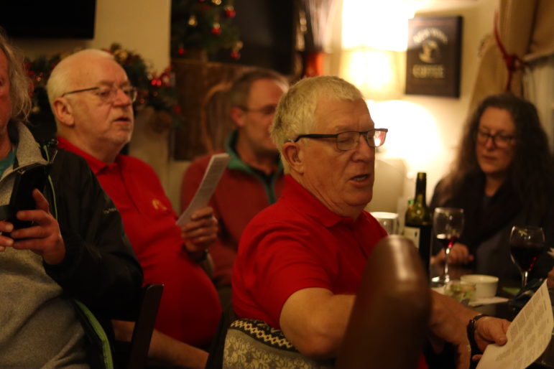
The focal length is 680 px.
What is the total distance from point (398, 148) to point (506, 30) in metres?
1.44

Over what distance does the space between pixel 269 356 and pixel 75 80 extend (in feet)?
4.96

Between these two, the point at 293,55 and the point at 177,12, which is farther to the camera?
the point at 293,55

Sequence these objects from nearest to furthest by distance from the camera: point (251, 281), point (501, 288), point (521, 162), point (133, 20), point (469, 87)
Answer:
point (251, 281), point (501, 288), point (521, 162), point (133, 20), point (469, 87)

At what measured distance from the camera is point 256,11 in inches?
200

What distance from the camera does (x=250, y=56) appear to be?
503 cm

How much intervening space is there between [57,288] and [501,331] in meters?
1.05

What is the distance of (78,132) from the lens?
2.42 metres

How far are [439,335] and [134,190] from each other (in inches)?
54.5

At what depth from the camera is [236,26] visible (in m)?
4.77

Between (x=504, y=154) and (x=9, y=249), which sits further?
(x=504, y=154)

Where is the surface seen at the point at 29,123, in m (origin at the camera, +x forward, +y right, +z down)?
(2.03, -0.74, -0.18)

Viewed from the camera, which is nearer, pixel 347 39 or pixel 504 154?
pixel 504 154

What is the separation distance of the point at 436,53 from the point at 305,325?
3797 millimetres

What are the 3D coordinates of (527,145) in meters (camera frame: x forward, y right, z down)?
(2.82, 1.04, -0.16)

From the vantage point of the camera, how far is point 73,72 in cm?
243

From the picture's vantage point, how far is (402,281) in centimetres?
73

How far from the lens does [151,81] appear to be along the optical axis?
324 centimetres

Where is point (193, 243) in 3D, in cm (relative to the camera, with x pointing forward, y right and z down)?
(248, -31, 22)

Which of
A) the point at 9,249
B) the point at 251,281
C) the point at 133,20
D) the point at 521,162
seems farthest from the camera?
the point at 133,20

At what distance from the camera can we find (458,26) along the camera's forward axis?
4.50m

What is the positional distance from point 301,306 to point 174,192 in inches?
116

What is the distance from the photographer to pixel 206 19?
403 cm
